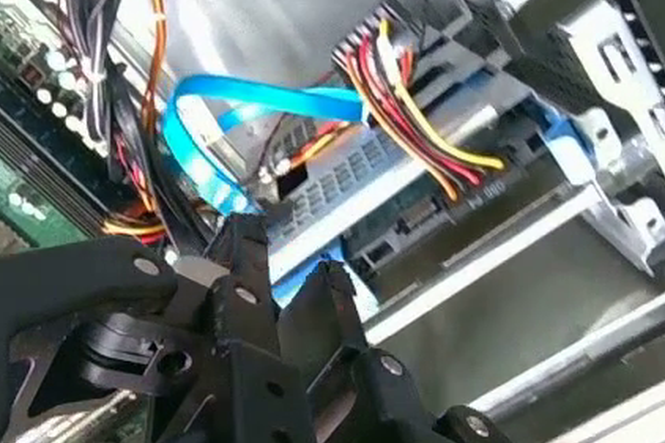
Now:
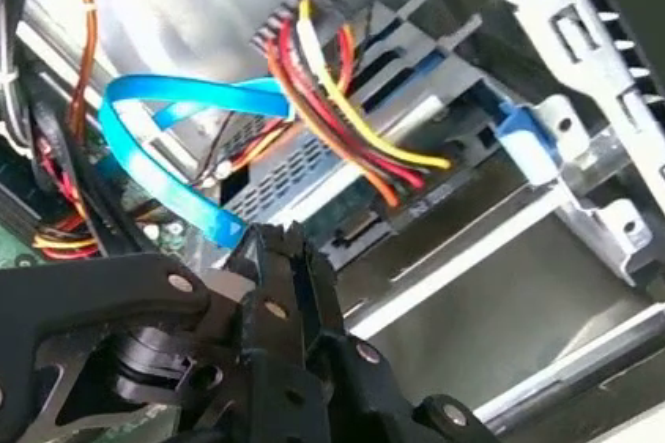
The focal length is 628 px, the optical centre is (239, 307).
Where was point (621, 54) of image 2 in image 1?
[654, 75]
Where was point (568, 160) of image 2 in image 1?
[602, 164]
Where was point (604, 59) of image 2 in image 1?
[640, 79]
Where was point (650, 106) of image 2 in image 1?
out of view
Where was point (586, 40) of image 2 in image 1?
[627, 63]
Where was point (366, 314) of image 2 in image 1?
[415, 296]
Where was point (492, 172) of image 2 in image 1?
[539, 172]
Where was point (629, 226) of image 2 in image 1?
[651, 222]
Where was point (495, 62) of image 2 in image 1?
[535, 79]
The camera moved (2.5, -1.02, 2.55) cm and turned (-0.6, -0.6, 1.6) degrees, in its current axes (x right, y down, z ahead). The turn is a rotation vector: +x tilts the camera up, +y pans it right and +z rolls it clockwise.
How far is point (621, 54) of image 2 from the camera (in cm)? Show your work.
Same point in image 1: (654, 75)
Lens distortion: too large to triangulate
Depth ≈ 12.7 cm
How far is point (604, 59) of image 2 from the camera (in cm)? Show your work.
Same point in image 1: (640, 79)
Lens distortion: small
Without the rotation = (640, 79) rotated by (0.6, 0.6, -1.6) degrees = (644, 59)
Disparity in x = 644 - 604 = 40 px
Pixels from centre = 644 - 239 = 405 px
Depth = (focal length × move right - pixels from centre × move ahead) / disparity = (628 × 2.5 - 405 × 2.55) / 40 = (1570 - 1032.75) / 40 = 537.25 / 40 = 13.4 cm
